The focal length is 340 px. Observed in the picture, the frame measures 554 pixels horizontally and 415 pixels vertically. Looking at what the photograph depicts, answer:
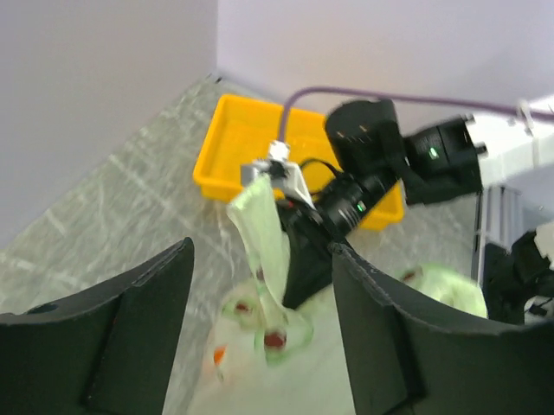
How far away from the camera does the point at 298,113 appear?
0.716 m

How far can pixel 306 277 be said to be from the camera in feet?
1.220

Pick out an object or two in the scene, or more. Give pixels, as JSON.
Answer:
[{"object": "bag", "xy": [286, 346]}]

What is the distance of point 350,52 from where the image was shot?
709 mm

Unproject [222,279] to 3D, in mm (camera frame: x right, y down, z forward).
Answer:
(-83, 110, 532)

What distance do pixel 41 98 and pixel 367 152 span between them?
44.2 cm

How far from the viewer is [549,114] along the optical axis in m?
0.308

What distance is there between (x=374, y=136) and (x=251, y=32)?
22.77 inches

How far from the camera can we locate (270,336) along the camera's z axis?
0.382 m

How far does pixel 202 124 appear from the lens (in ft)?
2.394

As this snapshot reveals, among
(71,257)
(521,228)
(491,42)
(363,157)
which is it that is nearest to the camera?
(363,157)

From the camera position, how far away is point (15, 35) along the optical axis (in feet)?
1.299

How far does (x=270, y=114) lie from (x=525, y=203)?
609 mm

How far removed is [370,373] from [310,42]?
2.484 ft

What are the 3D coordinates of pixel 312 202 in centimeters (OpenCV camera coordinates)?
(3.8, -0.7, 34.6)

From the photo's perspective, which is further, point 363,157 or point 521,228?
point 521,228

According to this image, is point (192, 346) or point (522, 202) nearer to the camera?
point (192, 346)

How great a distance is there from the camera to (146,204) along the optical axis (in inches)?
23.19
